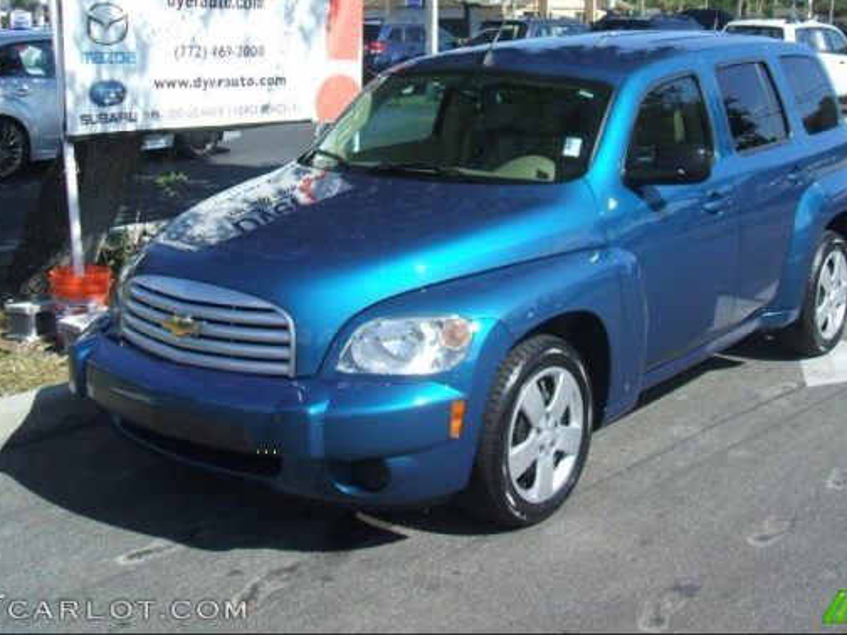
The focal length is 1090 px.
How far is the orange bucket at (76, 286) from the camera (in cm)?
601.6
